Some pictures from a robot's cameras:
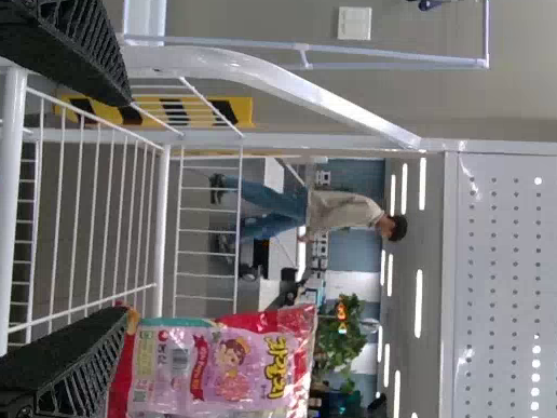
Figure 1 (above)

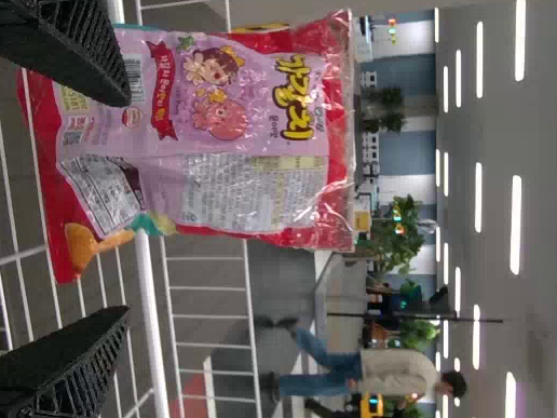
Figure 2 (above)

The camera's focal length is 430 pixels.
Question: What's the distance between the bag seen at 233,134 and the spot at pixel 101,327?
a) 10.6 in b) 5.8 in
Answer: b

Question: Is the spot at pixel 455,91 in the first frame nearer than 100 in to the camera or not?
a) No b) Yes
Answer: b

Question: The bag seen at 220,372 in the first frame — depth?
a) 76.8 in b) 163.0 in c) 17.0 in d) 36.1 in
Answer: c

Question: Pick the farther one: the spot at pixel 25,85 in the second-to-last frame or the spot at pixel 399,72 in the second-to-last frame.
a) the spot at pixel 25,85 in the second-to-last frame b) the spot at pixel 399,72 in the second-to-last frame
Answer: b

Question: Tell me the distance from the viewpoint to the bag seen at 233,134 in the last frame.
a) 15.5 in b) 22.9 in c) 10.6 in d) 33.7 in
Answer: c

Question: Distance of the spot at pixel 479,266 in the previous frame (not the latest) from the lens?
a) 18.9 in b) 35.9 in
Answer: a

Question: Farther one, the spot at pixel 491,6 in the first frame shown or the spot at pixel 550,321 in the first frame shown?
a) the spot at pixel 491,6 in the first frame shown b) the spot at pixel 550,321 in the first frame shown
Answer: a

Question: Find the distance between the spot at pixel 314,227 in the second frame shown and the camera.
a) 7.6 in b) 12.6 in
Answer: b

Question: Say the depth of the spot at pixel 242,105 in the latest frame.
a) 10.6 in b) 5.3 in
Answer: a

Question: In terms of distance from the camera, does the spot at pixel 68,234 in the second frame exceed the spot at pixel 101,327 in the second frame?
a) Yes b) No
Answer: a

